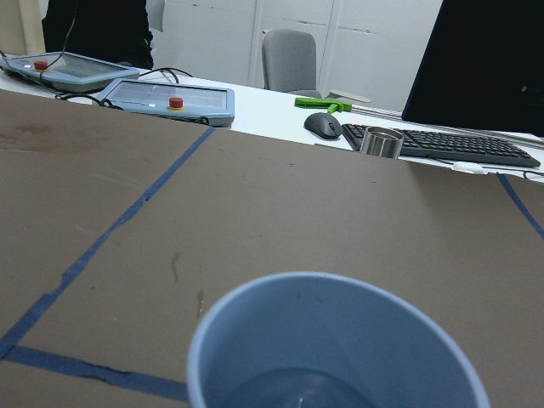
Operator: Give me the range from the camera to pixel <5, 97>.
Robot: Looking through the camera, pixel <5, 97> is about 0.56 metres away.
Operator: How much more remote from the camera is pixel <236, 167> than pixel <109, 303>?
Robot: The offset in depth of pixel <236, 167> relative to pixel <109, 303> is 0.21 metres.
Operator: Say the depth of pixel <415, 111>.
Robot: Pixel <415, 111> sits 0.58 metres from the camera.
Operator: Pixel <101, 168> is how far from the camera?
Robot: Pixel <101, 168> appears at a camera distance of 0.41 metres.
Operator: I'd like the distance from the camera to pixel <121, 253>.
Robot: Pixel <121, 253> sits 0.30 metres from the camera.
Operator: From where this photo was taken, how far away is pixel <145, 76>?
Robot: The depth of pixel <145, 76> is 1.10 metres.
